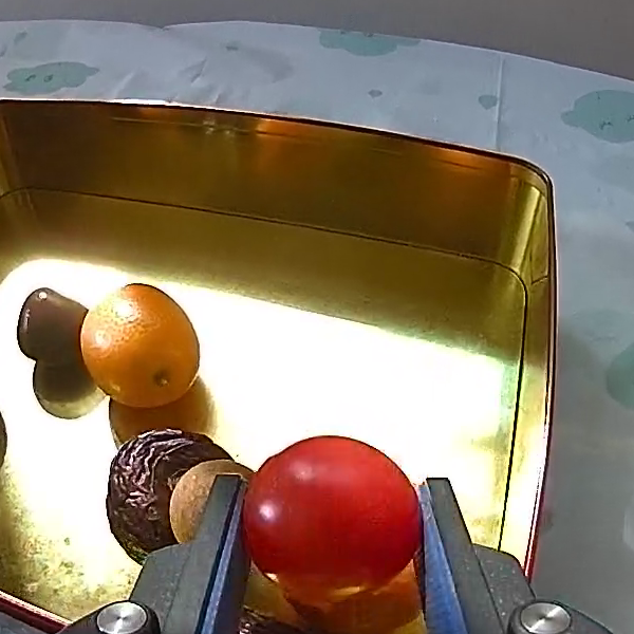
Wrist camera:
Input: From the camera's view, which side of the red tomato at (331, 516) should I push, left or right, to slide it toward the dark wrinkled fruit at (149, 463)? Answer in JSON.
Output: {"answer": "right"}
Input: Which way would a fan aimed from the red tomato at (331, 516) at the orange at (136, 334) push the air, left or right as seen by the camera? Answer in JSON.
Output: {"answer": "left"}
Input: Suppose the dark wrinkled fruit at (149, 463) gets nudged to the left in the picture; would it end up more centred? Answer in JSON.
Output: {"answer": "no"}
